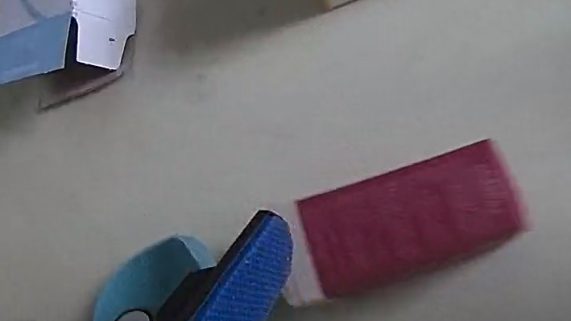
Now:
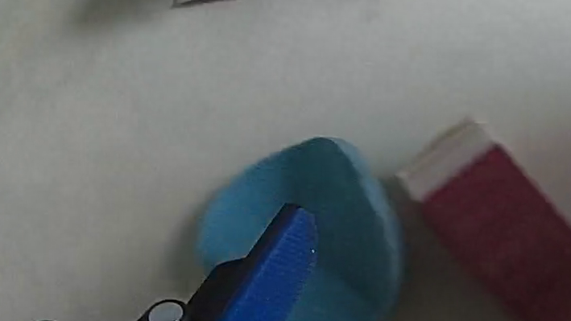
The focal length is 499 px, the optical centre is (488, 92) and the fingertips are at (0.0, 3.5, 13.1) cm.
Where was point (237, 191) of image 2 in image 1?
[115, 287]
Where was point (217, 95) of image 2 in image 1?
[84, 198]
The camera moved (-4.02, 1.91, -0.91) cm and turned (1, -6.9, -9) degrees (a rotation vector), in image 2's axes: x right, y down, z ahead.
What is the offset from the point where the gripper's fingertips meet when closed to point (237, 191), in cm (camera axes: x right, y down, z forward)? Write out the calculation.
Match in image 1: (115, 287)
Lens distortion: too large to triangulate
Depth by eye ≈ 14.2 cm
Right of the camera ≈ -8.0 cm
Down from the camera ≈ 3.1 cm
From the fingertips = (right, down, depth) − fingertips = (-8.0, 3.1, 14.2) − (0.0, 3.5, 13.1) = (-8.0, -0.4, 1.1) cm
Would the fingertips close on that exact spot? no
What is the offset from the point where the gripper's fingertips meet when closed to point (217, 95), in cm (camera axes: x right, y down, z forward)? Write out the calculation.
Match in image 1: (84, 198)
Lens distortion: too large to triangulate
Depth by eye ≈ 16.7 cm
Right of the camera ≈ -10.1 cm
Down from the camera ≈ 0.1 cm
From the fingertips = (right, down, depth) − fingertips = (-10.1, 0.1, 16.7) − (0.0, 3.5, 13.1) = (-10.1, -3.4, 3.6) cm
Would the fingertips close on that exact spot? no
